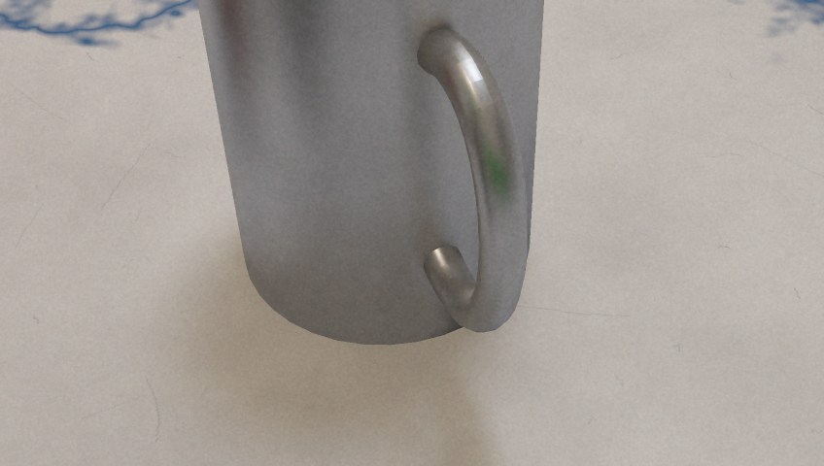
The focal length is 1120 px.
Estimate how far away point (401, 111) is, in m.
0.239
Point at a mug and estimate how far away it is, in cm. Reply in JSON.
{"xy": [380, 157], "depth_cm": 24.6}
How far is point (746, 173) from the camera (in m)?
0.334
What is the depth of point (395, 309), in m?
0.280
